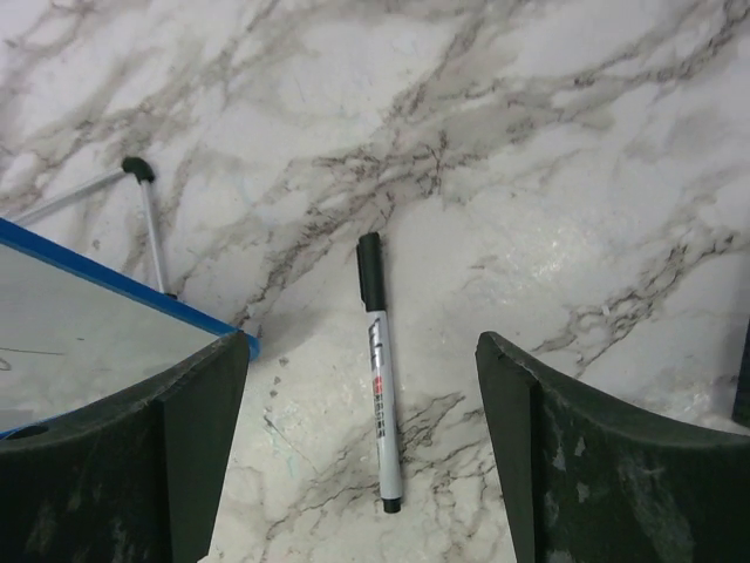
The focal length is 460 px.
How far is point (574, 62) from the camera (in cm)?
23.0
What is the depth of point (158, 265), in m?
0.29
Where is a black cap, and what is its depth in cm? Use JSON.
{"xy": [368, 249], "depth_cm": 24.4}
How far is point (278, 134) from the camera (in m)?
0.28
